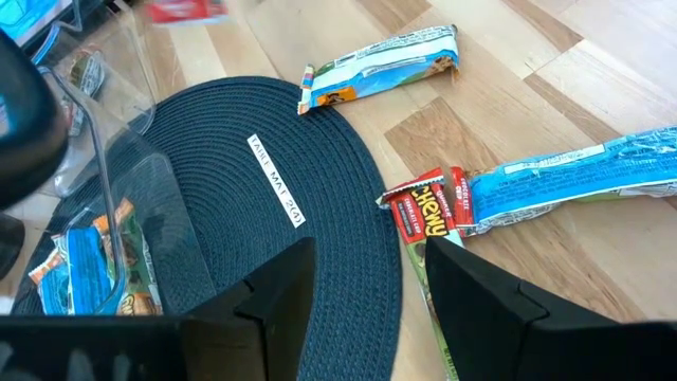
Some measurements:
The answer for where the white label strip is vertically in the image relative to the pale silver-green bar is down.
In image coordinates, the gripper lies on the following side of the white label strip: right.
In this photo, the way the pale silver-green bar must go, left or right, to reach the white label strip is left.
